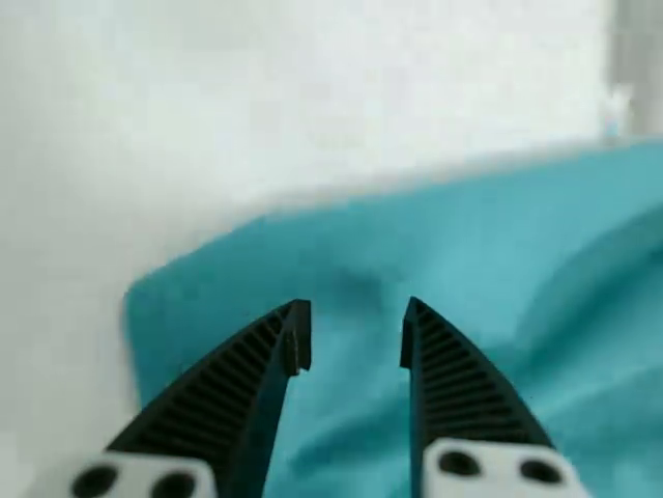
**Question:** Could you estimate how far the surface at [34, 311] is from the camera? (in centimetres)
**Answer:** 17.1 cm.

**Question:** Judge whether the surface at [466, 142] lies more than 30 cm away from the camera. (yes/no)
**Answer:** No.

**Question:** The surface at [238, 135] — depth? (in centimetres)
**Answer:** 14.8 cm.

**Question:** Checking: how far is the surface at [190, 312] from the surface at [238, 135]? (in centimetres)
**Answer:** 6.7 cm.

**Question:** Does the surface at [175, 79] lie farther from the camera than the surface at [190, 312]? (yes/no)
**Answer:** No.

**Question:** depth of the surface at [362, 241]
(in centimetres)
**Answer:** 15.9 cm.

